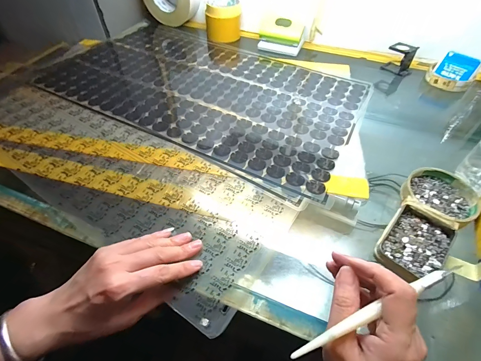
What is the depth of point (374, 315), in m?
0.190
